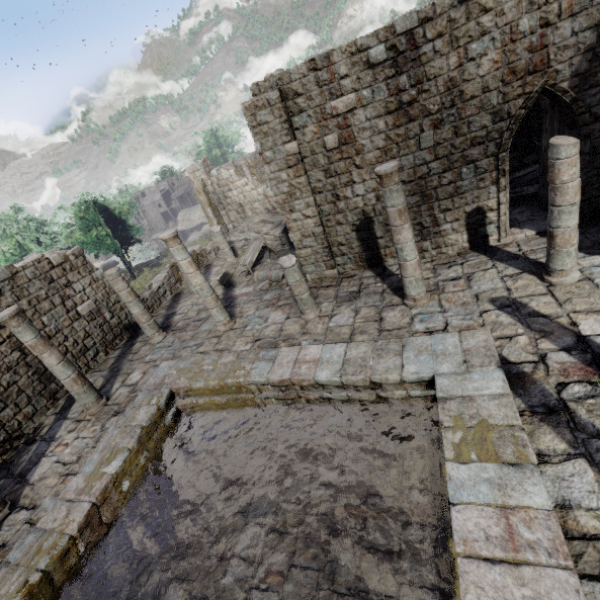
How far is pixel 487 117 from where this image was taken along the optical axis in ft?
29.5

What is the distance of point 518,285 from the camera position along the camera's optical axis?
27.7ft

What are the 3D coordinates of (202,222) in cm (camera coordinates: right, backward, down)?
(-1999, -6740, -1608)

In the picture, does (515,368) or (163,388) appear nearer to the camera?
(515,368)

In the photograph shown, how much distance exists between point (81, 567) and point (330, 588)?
531 centimetres

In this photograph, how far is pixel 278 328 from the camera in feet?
35.9

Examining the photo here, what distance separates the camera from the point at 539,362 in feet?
20.7

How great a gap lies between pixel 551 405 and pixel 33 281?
15897 millimetres

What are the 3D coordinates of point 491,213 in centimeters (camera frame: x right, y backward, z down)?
(610, -1028, -274)

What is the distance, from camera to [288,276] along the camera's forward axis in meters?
10.0

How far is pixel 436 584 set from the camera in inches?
170

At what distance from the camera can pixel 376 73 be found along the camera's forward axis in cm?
911

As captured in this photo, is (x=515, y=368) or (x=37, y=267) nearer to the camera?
(x=515, y=368)

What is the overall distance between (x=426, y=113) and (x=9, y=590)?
1446 cm

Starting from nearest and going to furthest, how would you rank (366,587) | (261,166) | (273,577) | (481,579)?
(481,579), (366,587), (273,577), (261,166)

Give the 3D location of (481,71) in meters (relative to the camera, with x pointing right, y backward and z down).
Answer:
(4.74, -8.50, -5.98)

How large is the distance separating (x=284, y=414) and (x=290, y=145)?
8042 mm

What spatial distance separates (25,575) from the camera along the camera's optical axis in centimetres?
617

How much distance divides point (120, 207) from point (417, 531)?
34645mm

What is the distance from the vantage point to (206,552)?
584cm

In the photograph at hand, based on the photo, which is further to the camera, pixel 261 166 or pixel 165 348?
pixel 261 166

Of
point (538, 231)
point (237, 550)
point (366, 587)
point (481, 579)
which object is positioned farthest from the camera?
point (538, 231)

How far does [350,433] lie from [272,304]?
6773mm
